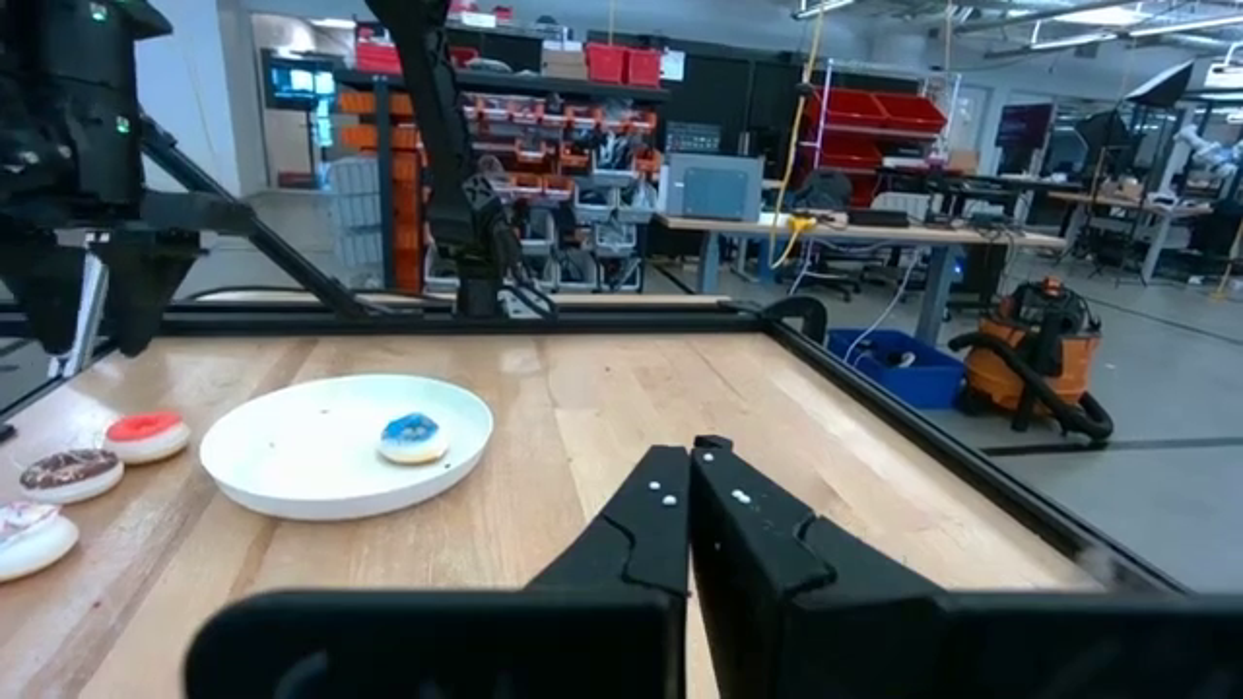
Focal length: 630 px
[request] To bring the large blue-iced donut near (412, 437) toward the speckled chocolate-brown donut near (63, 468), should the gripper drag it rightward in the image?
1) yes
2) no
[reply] 2) no
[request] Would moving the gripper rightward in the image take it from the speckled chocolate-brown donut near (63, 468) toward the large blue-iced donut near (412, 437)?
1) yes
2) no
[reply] 1) yes
